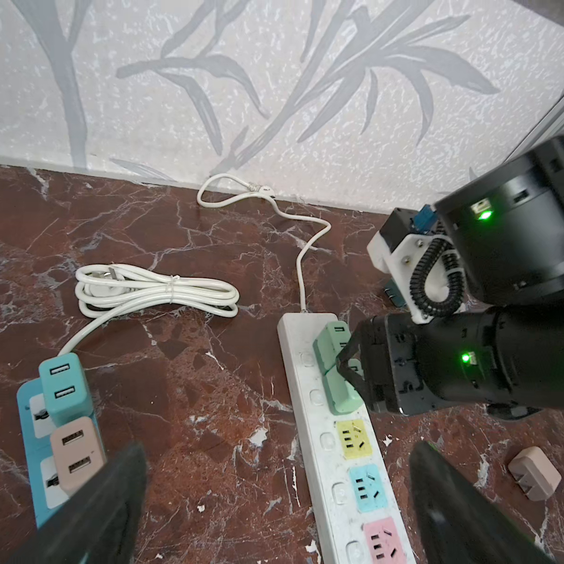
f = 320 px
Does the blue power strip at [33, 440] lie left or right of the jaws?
Left
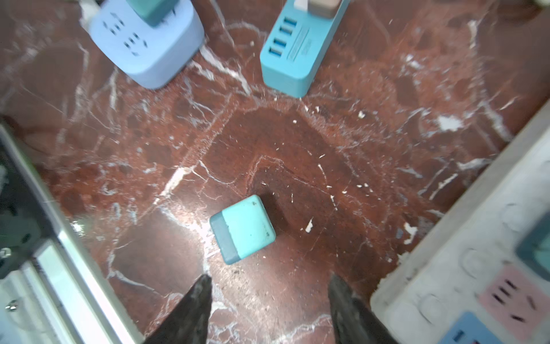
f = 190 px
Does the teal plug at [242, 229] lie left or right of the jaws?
Left
